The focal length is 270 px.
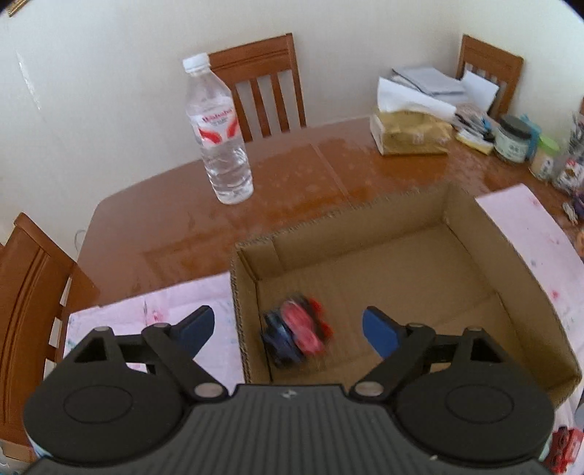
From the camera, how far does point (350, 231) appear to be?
0.276 metres

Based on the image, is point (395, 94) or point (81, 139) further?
point (81, 139)

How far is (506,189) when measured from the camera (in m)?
0.338

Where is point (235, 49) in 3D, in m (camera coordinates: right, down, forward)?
(-0.201, -0.739, 0.818)

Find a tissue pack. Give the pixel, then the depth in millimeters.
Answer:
[411,133], 387 millimeters

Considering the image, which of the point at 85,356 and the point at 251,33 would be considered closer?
the point at 85,356

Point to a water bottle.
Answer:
(219, 135)

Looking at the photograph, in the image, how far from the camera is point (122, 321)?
0.963ft

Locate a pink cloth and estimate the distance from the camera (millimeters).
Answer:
(157, 311), 297 millimeters

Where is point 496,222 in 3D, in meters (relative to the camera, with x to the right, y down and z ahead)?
(0.293, -0.032, 0.301)

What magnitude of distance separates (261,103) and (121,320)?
97.9 cm

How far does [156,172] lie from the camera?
3.718 ft

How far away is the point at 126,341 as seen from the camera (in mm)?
84

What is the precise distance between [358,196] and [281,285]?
0.586 feet

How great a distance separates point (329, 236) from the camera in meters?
0.275

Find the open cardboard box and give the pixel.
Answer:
(471,216)

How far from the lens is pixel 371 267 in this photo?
28.3 cm

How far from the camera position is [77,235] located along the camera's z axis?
123.1 centimetres

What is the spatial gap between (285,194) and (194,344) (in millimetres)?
311

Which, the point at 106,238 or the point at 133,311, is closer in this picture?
the point at 133,311

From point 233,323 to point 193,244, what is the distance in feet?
0.469
